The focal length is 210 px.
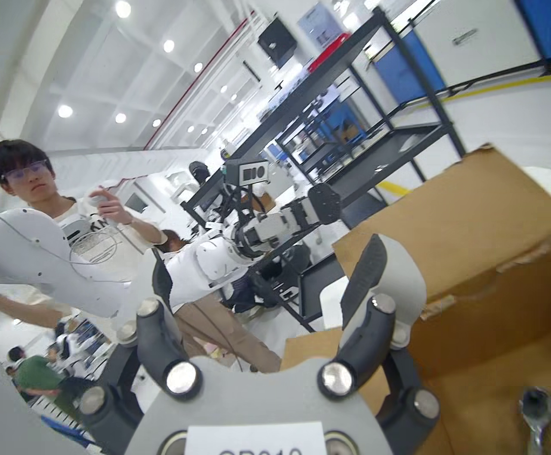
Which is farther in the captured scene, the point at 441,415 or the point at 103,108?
the point at 103,108

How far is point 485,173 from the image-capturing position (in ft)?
0.809

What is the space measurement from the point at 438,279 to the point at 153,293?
27.9 centimetres

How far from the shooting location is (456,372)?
10.17 inches

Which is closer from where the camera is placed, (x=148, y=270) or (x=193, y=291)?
(x=148, y=270)

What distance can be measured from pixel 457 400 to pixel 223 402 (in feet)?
1.184

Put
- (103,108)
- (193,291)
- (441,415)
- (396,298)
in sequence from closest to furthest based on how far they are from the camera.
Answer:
(396,298), (441,415), (193,291), (103,108)

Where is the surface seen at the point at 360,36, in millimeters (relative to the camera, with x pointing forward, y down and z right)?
(479, -473, 228)

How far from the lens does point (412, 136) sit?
62.4 cm

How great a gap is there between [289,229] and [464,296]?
0.703 feet

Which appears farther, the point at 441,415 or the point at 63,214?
the point at 63,214

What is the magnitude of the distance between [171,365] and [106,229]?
89.0cm

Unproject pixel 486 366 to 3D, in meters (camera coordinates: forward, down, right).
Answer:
(0.241, 0.181, 0.282)

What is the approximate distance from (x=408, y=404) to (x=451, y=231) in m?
0.262

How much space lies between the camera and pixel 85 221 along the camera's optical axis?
0.708m

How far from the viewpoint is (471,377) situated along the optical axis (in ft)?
0.810

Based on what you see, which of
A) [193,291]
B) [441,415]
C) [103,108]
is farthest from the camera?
[103,108]

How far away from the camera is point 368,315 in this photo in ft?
0.234

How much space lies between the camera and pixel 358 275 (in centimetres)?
9.5

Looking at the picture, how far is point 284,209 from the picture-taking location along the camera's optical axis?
11.90 inches

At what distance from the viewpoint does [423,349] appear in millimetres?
251

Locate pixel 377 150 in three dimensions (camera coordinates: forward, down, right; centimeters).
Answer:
(77.0, -28.6, 40.9)

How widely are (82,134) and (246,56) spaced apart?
134.46 inches
